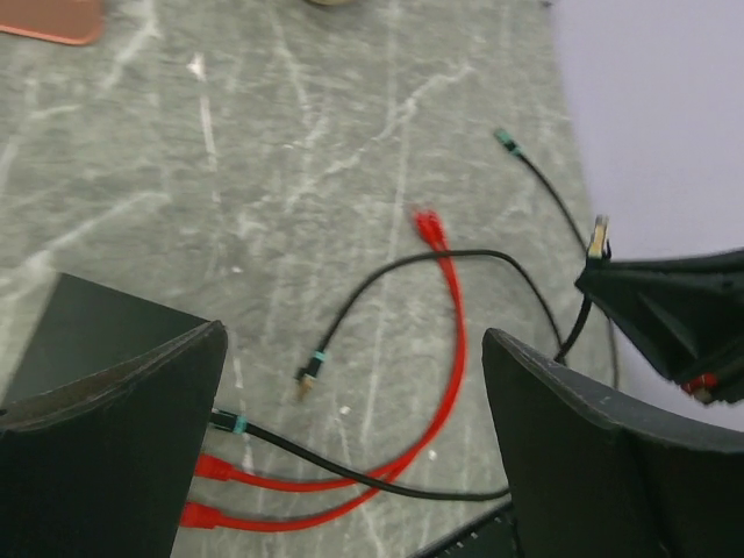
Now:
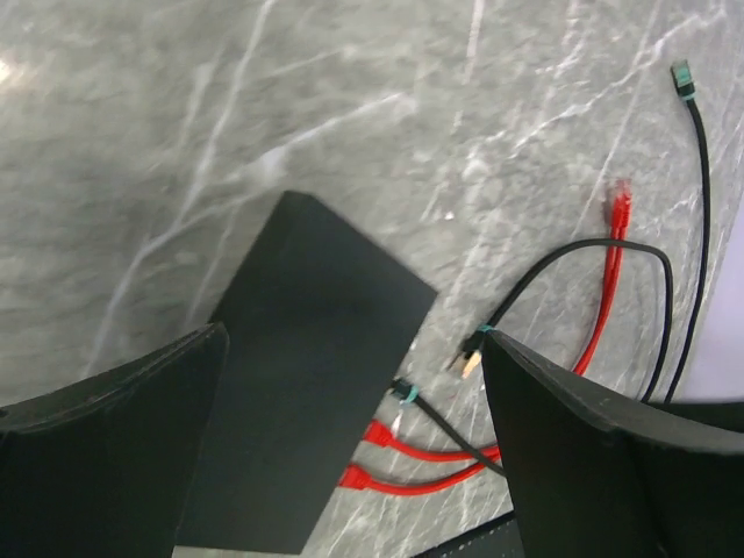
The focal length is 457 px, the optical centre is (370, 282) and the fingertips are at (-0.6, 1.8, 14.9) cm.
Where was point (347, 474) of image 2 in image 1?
[185, 512]
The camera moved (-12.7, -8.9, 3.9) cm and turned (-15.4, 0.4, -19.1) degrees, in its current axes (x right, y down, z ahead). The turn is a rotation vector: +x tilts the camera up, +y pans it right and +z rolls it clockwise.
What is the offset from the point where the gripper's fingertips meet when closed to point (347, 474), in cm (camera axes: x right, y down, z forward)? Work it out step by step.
Match in image 1: (185, 512)
Lens distortion: small
Without the rotation = (185, 512) rotated by (15.4, -0.4, 19.1) degrees = (154, 310)
Shift in x = 154 - 347 = -193 px
Pixels from centre = 154 - 370 = -216 px
Depth = (focal length * move right - pixels from centre * move ahead) / shift = (457 * (-12.7) - (-216) * 3.9) / (-193) = (-5803.9 - (-842.4)) / (-193) = -4961.5 / (-193) = 25.7 cm
Right of the camera = (x - centre x) * depth / focal length = (347 - 370) * 25.7 / 457 = -1.3 cm
Down from the camera = (y - centre y) * depth / focal length = (474 - 282) * 25.7 / 457 = 10.8 cm
Offset = (right, down, depth) - fingertips = (-1.3, 10.8, 25.7) - (-0.6, 1.8, 14.9) = (-0.7, 9.0, 10.8) cm
Between the fingers? no
